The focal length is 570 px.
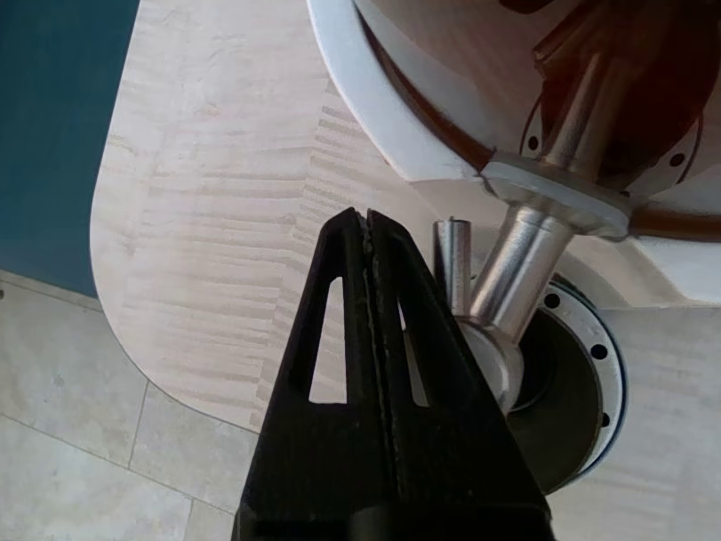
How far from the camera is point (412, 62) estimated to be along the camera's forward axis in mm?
124

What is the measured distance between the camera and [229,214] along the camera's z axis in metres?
0.427

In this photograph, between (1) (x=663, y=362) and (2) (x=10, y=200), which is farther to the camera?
(2) (x=10, y=200)

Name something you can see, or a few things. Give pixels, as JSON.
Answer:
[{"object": "cup", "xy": [561, 406]}]

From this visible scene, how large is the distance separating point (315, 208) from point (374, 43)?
0.269 m

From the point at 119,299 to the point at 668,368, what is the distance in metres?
0.387

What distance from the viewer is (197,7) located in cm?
44.8

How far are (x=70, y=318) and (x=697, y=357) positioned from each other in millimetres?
1379

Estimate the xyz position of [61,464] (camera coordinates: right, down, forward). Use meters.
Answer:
(-0.741, 0.479, 1.360)

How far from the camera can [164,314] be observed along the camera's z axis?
43.9 centimetres

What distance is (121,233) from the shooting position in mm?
455

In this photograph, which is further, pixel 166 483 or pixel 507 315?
pixel 166 483

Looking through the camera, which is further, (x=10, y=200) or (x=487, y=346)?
(x=10, y=200)

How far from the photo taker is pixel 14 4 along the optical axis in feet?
3.006

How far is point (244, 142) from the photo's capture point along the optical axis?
1.403 feet

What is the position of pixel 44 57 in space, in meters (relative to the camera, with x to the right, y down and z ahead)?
(-0.518, -0.349, 0.884)

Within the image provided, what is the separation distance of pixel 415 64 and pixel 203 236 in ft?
1.109

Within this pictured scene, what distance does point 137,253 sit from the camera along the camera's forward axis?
0.449 m
